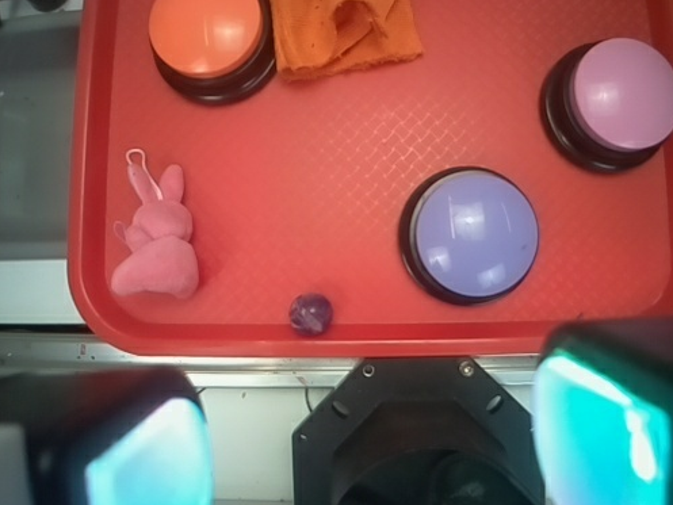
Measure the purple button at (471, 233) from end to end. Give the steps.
Actual size ~ 7.9 cm
Endpoints: (422, 283), (516, 189)
Size in pixels = sqrt((516 - 422)**2 + (283 - 189)**2) = 133 px
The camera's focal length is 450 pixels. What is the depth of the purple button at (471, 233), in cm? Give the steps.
Distance from the camera = focal length * actual size / size in pixels = 450 * 7.9 / 133 = 26.7 cm
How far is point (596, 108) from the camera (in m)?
0.263
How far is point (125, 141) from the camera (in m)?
0.293
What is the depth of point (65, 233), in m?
0.291
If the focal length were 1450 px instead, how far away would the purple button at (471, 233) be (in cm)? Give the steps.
Distance from the camera = focal length * actual size / size in pixels = 1450 * 7.9 / 133 = 86.1 cm
